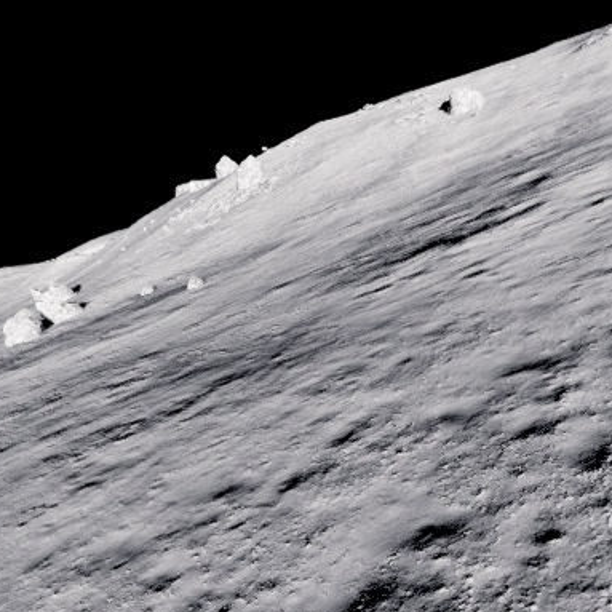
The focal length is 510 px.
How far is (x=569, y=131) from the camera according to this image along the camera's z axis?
31.8m

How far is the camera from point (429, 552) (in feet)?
18.6

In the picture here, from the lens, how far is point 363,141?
5509 centimetres

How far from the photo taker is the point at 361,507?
690cm

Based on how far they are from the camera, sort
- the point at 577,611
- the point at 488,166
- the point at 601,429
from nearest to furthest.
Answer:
the point at 577,611 < the point at 601,429 < the point at 488,166

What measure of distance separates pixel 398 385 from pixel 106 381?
13639 mm

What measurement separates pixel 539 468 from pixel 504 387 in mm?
2309

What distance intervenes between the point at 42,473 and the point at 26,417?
7.11 m

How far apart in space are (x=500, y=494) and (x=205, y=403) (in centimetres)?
875

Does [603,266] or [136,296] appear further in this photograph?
[136,296]

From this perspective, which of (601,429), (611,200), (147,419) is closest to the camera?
(601,429)

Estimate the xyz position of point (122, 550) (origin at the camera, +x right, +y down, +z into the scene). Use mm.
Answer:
(-3016, 4051, 8277)

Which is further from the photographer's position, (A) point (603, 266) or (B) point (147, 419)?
(B) point (147, 419)

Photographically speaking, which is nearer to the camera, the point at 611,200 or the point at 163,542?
the point at 163,542

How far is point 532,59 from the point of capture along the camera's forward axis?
59877mm

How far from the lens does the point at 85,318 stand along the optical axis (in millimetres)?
39884

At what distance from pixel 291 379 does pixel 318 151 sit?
5030 cm

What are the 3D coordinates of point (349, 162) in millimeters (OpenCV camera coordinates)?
(4371, -13850, 51445)

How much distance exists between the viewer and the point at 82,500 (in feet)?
34.9

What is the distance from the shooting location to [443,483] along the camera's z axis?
671 cm

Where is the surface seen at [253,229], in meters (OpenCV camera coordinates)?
(-4.43, -6.43, 45.38)

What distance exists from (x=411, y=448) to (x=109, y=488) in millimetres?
6685

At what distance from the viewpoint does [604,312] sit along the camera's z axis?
31.3 feet
